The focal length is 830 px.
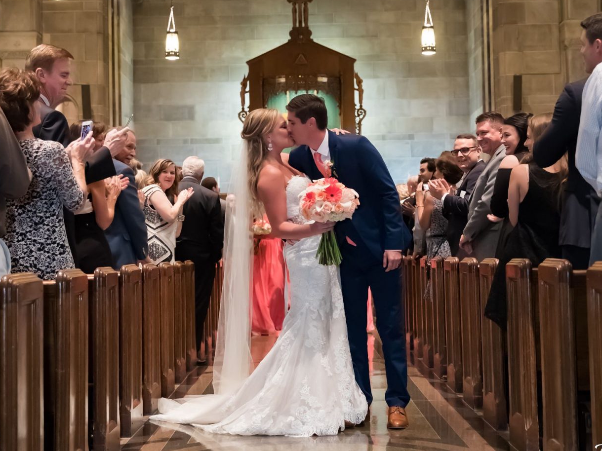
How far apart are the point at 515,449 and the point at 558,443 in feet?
2.25

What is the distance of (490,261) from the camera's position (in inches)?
168

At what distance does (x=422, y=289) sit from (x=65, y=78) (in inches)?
159

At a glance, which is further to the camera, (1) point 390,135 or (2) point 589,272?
(1) point 390,135

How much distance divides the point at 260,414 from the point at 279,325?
520 cm

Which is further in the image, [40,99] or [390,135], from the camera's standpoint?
[390,135]

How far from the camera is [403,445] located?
3.86 meters

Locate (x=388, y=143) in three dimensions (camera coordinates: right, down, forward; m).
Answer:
(1.65, -1.54, 15.57)

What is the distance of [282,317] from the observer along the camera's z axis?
923 centimetres

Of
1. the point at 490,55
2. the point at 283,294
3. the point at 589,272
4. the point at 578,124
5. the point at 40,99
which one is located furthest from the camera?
the point at 490,55

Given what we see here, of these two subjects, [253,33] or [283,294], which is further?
[253,33]

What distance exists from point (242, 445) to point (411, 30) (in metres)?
12.9

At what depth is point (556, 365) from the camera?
3.08 meters

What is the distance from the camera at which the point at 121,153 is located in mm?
5774

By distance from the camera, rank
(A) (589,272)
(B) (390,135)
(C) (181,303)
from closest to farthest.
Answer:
1. (A) (589,272)
2. (C) (181,303)
3. (B) (390,135)

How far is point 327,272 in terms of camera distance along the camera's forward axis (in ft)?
14.5

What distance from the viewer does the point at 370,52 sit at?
15685mm

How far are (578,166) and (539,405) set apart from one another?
3.89ft

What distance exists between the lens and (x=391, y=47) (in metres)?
15.7

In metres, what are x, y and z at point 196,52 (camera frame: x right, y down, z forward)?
(-1.97, -3.27, 15.69)

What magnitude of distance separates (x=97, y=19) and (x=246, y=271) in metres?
9.12

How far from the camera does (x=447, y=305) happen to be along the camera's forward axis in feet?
19.4

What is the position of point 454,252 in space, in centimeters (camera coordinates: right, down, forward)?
(122, 21, 661)
